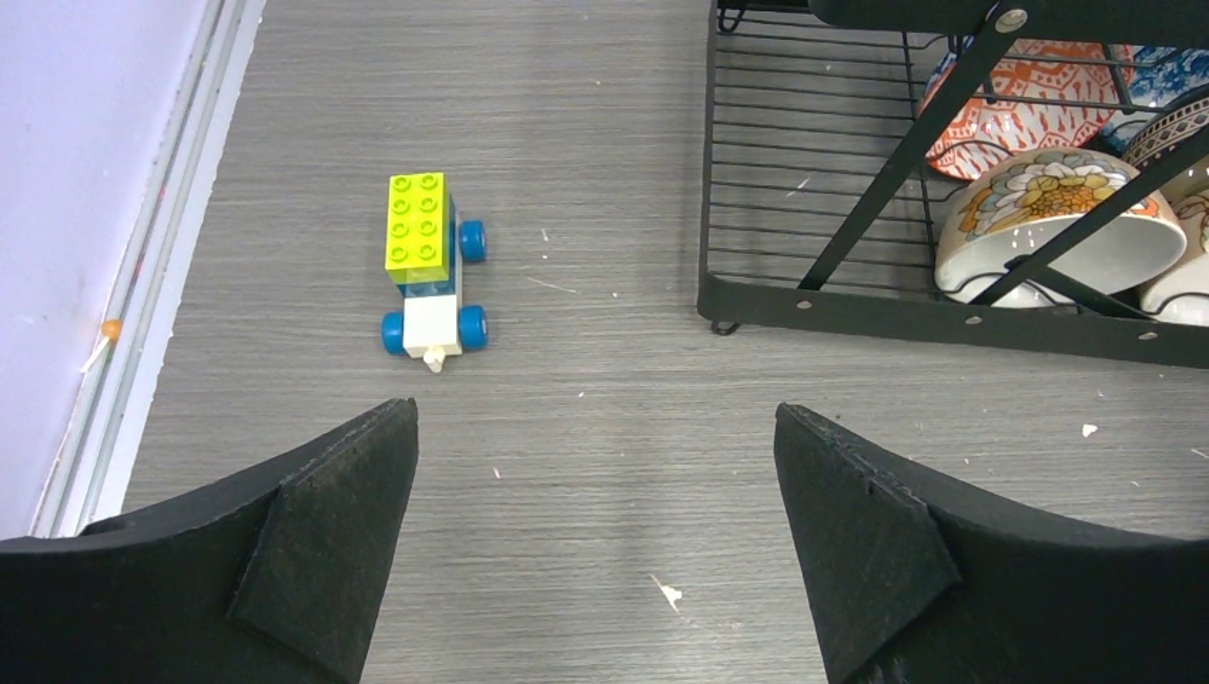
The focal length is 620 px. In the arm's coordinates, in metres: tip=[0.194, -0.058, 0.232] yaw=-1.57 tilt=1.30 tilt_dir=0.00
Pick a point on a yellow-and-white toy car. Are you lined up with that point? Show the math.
Yellow-and-white toy car: pixel (429, 264)
Spot straight below the gripper: (591, 536)
Gap right in the picture ≈ -0.093 m
Gap up in the picture ≈ 0.139 m
Picture right, in the arm's axes = (cos(yaw), sin(yaw)) = (cos(-1.57), sin(-1.57)) = (0.001, -1.000)
Picture up, in the arm's axes = (-sin(yaw), cos(yaw)) = (1.000, 0.001)
Move = gap right * picture right + gap up * picture up = -0.093 * (0.001, -1.000) + 0.139 * (1.000, 0.001) = (0.139, 0.093) m
Target = tip + move = (0.194, -0.058) + (0.139, 0.093) = (0.333, 0.035) m
Length of the move = sqrt(0.139^2 + 0.093^2) = 0.167 m
Lined up (within 0.02 m)? 0.167 >= 0.02, so no
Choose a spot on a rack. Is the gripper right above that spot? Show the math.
Rack: pixel (913, 308)
Spot straight below the gripper: (591, 536)
Gap right in the picture ≈ 0.178 m
Gap up in the picture ≈ 0.115 m
Picture right, in the arm's axes = (cos(yaw), sin(yaw)) = (cos(-1.57), sin(-1.57)) = (0.001, -1.000)
Picture up, in the arm's axes = (-sin(yaw), cos(yaw)) = (1.000, 0.001)
Move = gap right * picture right + gap up * picture up = 0.178 * (0.001, -1.000) + 0.115 * (1.000, 0.001) = (0.115, -0.178) m
Target = tip + move = (0.194, -0.058) + (0.115, -0.178) = (0.309, -0.236) m
Length of the move = sqrt(0.115^2 + (-0.178)^2) = 0.212 m
Lined up (within 0.02 m)? 0.212 >= 0.02, so no
